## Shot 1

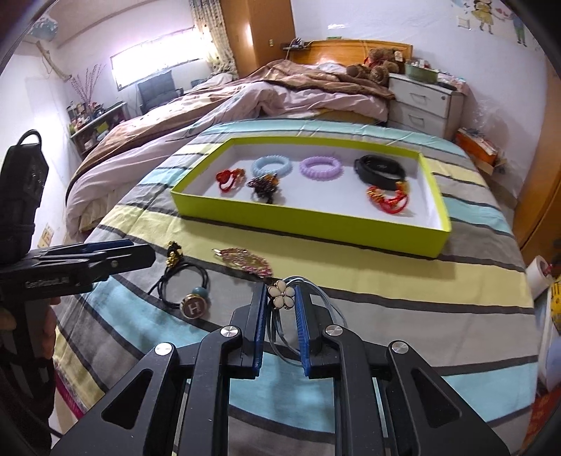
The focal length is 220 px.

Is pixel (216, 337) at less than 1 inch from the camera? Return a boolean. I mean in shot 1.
False
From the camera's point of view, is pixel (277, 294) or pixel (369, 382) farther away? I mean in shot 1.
pixel (277, 294)
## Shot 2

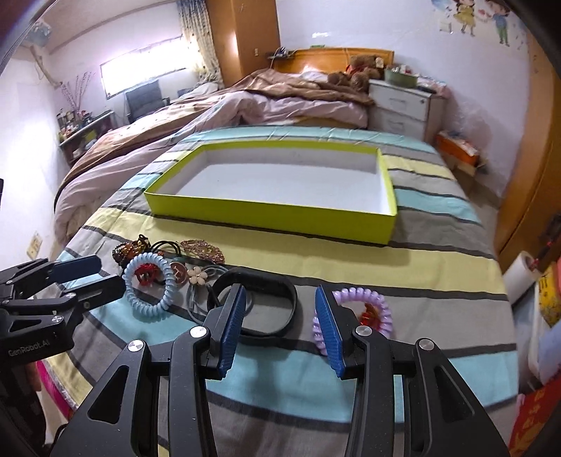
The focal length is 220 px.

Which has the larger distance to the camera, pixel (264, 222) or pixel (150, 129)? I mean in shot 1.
pixel (150, 129)
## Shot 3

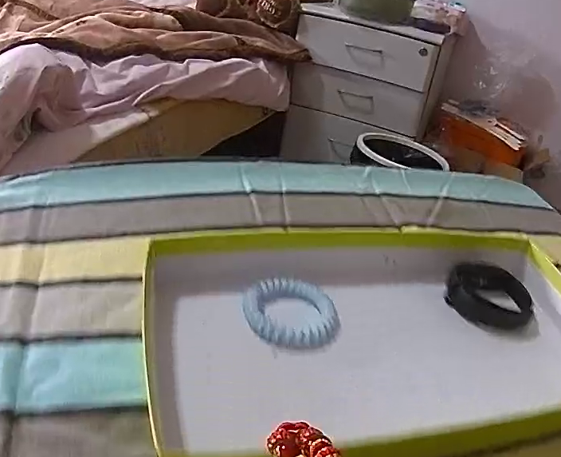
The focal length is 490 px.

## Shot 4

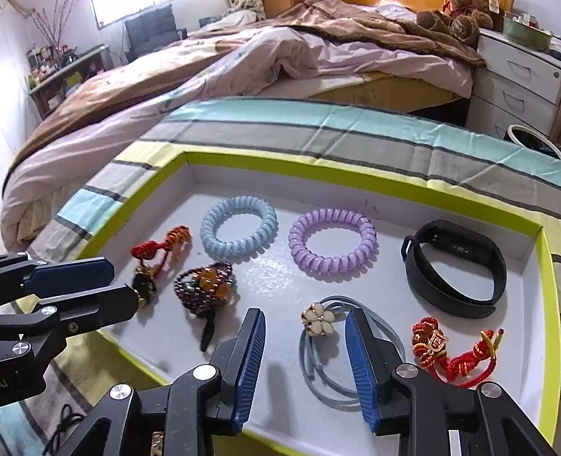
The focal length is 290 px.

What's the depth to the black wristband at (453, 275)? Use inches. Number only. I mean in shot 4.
5.7
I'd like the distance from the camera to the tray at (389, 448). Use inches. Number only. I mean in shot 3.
7.2
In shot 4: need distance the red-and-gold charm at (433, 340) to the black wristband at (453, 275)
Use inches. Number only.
2.0
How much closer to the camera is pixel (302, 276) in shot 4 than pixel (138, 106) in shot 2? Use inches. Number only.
65.8
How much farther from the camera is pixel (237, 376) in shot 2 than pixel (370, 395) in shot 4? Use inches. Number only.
1.8
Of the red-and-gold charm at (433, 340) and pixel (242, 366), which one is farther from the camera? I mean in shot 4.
red-and-gold charm at (433, 340)
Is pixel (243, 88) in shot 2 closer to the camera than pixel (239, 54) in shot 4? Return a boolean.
False
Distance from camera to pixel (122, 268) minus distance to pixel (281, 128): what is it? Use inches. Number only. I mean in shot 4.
-4.0
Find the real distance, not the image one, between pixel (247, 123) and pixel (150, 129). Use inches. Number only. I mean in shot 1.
21.3
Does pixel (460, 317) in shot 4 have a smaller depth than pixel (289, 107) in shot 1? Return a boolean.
True
